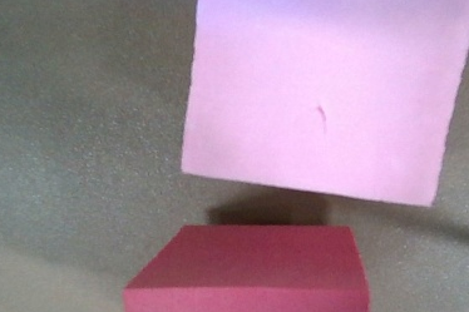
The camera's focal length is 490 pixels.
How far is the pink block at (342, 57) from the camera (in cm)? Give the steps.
Actual size ≈ 6.1 cm
Opposite edges: (196, 37), (462, 74)
Apparent size = √((462 - 196)² + (74 - 37)²) = 269 px
Depth = focal length × actual size / apparent size = 490 × 6.1 / 269 = 11.1 cm
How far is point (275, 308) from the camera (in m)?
0.117
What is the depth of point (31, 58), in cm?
16.8
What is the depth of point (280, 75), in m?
0.111
